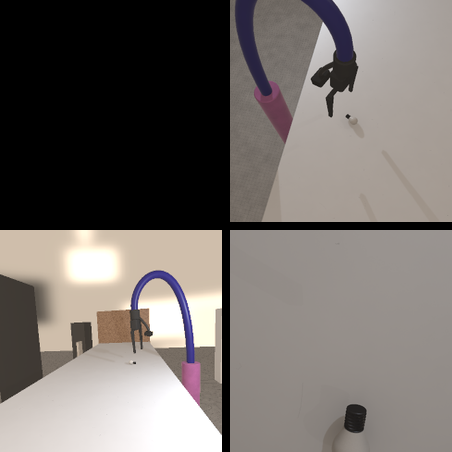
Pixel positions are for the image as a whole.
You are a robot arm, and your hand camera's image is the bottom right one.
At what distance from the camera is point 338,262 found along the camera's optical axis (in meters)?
0.163

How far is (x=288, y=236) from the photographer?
0.527 ft

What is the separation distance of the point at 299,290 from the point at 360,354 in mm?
60

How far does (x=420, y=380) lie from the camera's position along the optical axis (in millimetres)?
178

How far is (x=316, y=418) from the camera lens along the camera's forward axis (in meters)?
0.186

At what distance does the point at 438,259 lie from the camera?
0.162 metres

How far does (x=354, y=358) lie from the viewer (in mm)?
176

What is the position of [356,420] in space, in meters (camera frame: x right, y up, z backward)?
(0.010, -0.051, -0.164)

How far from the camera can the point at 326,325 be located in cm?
17.2

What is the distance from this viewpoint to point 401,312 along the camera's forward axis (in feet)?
0.554

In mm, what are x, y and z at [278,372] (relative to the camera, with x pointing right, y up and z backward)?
(-45, -23, -179)

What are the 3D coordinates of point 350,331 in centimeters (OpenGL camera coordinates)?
(0.7, 0.6, -17.2)

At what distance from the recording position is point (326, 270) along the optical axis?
0.540 ft
